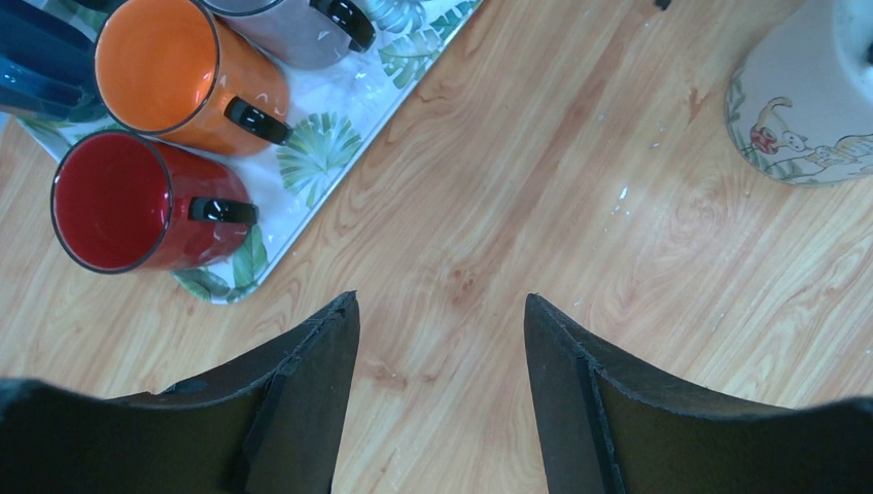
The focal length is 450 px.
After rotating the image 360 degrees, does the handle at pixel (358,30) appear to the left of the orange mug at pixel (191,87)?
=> no
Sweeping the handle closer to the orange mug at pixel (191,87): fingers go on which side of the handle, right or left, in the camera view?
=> right
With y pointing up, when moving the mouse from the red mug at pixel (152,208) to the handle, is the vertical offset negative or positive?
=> positive
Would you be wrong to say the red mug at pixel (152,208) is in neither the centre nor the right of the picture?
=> no
